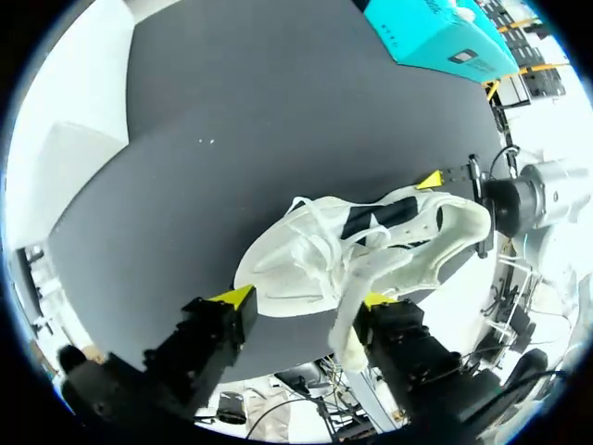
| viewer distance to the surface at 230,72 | 180 mm |
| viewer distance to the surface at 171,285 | 203 mm |
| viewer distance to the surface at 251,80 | 187 mm |
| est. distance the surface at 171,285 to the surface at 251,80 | 276 mm |
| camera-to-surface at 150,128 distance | 171 mm |
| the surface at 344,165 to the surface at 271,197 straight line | 93 mm |
